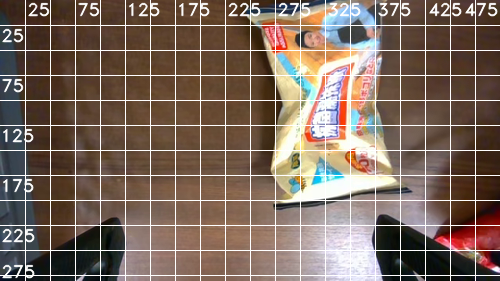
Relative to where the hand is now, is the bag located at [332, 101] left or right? right
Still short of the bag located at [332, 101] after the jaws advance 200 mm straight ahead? No
